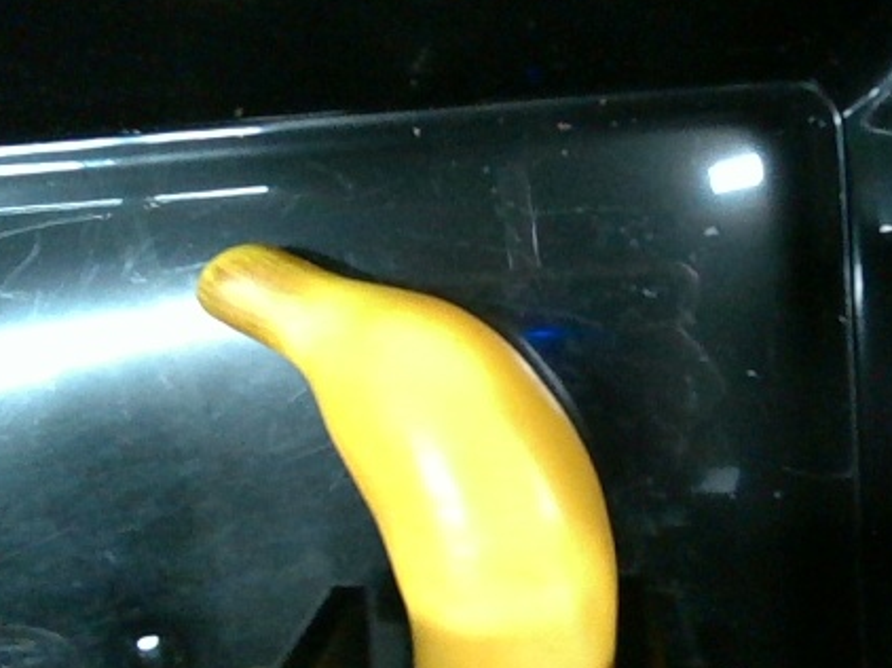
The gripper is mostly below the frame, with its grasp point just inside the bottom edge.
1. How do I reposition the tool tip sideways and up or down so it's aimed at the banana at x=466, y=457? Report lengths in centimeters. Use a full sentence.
Along its own axes, the gripper should go toward the banana at x=466, y=457 by 0.3 centimetres to the left and 4.8 centimetres up.
